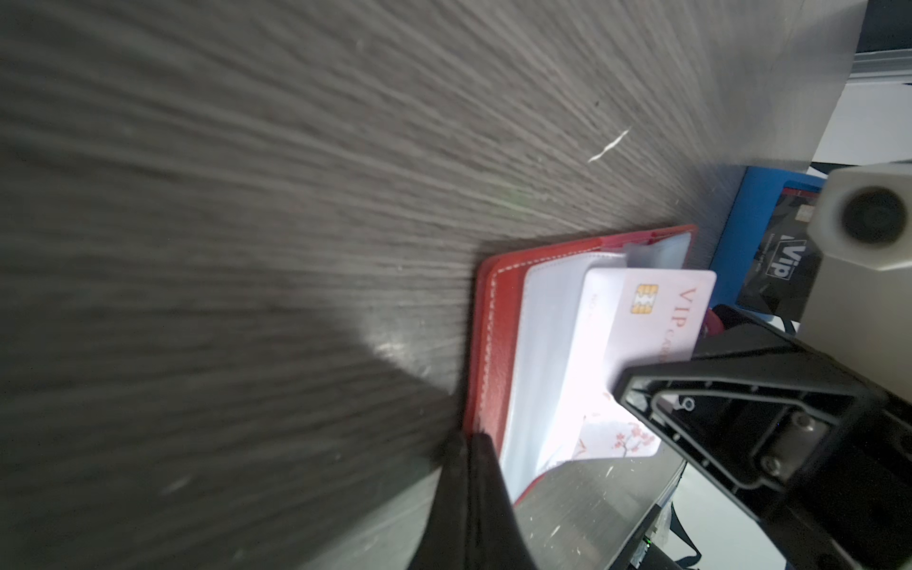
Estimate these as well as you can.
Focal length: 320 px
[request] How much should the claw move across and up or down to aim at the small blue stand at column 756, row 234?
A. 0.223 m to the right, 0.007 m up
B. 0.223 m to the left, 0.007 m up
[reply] A
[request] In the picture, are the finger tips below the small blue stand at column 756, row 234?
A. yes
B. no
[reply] A
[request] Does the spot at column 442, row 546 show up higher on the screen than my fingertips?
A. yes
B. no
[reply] B
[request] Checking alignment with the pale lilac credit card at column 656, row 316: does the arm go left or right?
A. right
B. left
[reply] A
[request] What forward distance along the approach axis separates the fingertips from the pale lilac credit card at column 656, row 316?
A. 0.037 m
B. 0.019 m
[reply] A
